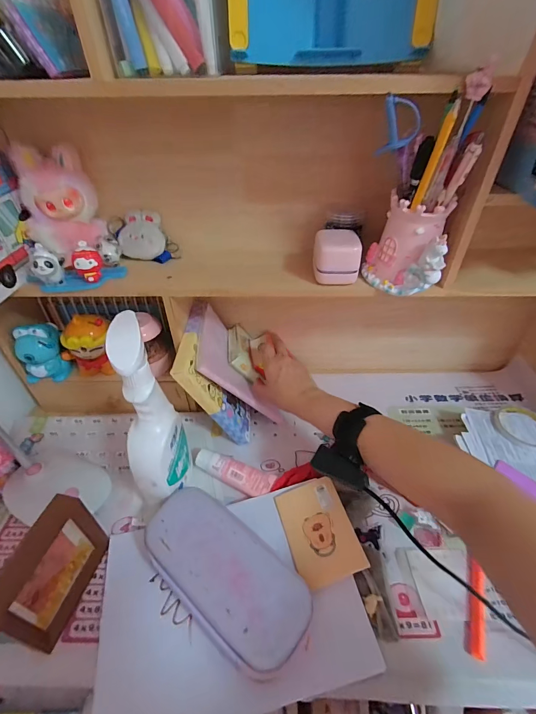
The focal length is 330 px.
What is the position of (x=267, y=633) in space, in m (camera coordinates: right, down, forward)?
(0.000, 0.280, 0.337)

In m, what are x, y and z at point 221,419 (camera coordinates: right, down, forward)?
(-0.073, 0.099, 0.525)

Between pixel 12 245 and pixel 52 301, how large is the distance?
15.4 centimetres

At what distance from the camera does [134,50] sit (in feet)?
1.041

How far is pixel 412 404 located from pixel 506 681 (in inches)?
15.14

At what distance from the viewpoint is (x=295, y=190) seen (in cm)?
50.8

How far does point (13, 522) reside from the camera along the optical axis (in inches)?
18.71

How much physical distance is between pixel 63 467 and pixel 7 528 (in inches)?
3.90

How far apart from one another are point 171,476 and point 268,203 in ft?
1.411

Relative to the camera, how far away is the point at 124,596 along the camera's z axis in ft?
1.305

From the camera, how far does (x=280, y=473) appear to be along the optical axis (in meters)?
0.530

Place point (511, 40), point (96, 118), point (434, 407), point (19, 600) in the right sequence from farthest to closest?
point (434, 407)
point (96, 118)
point (19, 600)
point (511, 40)

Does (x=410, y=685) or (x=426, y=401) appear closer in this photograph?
(x=410, y=685)

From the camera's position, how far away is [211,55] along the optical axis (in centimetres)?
32.1

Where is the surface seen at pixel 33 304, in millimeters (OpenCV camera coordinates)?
(-400, -89, 567)

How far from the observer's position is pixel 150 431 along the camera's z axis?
41.3cm

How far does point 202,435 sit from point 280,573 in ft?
0.901

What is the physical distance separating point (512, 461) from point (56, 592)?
0.647 meters

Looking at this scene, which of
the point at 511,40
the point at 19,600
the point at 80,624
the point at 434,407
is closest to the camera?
the point at 511,40

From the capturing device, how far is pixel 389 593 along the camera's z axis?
15.75 inches

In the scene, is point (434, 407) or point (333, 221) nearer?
point (333, 221)

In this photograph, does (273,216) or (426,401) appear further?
(426,401)

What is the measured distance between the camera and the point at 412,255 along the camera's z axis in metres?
0.411
